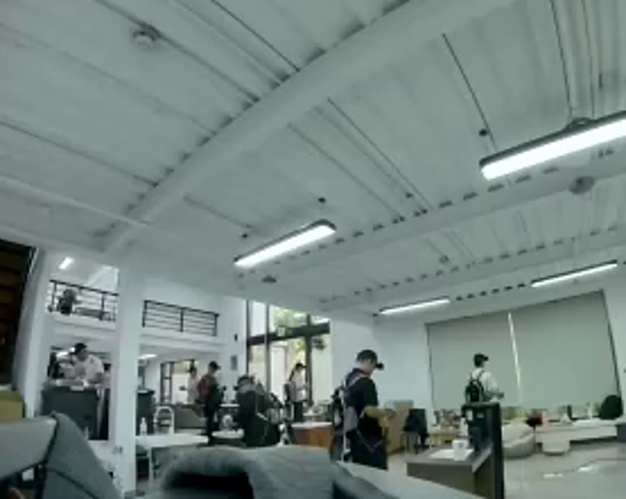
depth of the surface at <251, 55>: 1.72 meters.
the surface at <543, 452> vs the surface at <292, 161> closest: The surface at <292, 161>.
the surface at <559, 299> observed depth: 4.67 meters.
range to the surface at <136, 454>: 3.06 meters.
depth of the surface at <138, 296>: 3.62 meters.
estimated depth of the surface at <471, 55>: 1.69 meters.
est. distance the surface at <559, 299> to the surface at <251, 55>: 5.42 meters.
